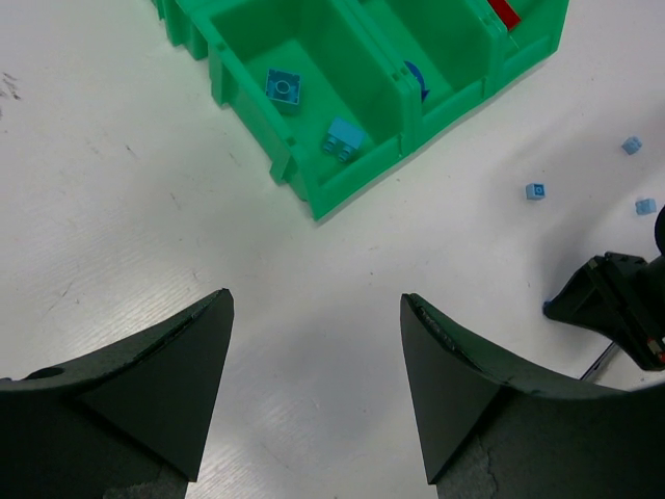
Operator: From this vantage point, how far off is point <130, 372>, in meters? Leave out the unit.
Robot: 0.076
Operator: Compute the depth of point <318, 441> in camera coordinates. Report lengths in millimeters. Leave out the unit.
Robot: 344
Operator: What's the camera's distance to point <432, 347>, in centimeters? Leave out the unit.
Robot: 10.4
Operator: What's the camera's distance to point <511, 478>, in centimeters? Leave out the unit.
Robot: 6.4
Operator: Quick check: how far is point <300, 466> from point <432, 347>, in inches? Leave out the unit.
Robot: 11.1
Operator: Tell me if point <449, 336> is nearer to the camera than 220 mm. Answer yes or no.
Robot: Yes
